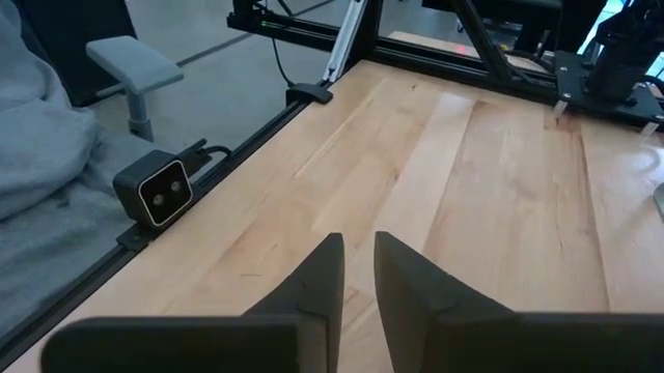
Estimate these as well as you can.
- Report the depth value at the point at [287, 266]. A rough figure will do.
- The depth is 26 cm.
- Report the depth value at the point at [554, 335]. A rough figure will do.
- The depth is 4 cm.
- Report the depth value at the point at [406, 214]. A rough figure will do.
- The depth is 30 cm.
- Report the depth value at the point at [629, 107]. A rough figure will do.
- The depth is 44 cm.
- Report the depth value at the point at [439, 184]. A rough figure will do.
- The depth is 34 cm.
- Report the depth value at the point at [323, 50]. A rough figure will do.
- The depth is 59 cm.
